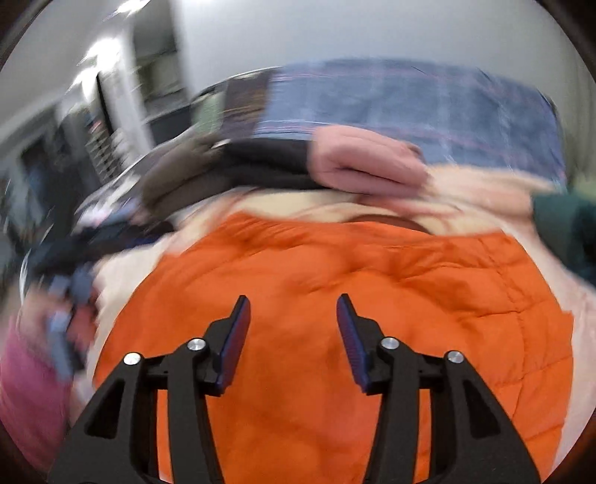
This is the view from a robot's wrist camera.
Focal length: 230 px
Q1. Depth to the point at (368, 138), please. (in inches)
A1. 14.5

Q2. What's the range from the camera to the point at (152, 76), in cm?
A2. 232.9

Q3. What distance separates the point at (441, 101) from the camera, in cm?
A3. 68.2

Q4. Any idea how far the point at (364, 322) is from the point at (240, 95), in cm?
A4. 144.3

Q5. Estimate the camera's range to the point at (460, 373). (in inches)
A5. 2.1

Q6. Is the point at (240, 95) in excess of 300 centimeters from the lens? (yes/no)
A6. no

